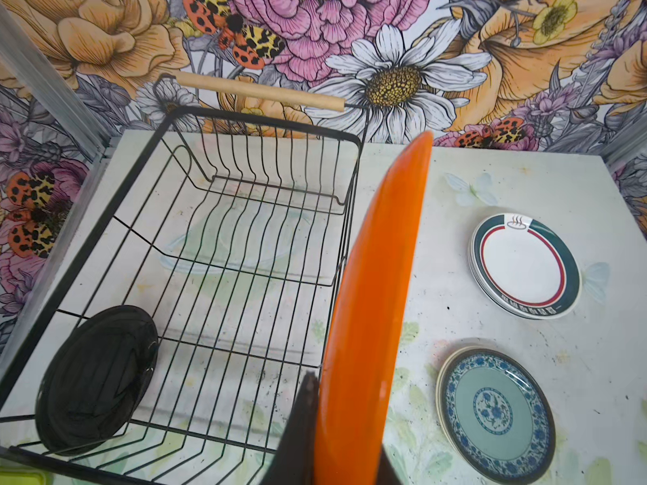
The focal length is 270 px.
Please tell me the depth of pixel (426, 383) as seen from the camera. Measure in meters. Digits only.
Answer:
0.417
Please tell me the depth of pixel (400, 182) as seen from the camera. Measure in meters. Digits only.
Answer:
0.074
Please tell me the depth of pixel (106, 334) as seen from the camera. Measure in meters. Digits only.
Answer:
0.338
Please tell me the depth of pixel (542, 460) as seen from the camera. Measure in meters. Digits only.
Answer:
0.353
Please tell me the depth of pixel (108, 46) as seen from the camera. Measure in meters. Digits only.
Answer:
0.463
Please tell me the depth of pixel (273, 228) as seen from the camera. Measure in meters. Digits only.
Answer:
0.517
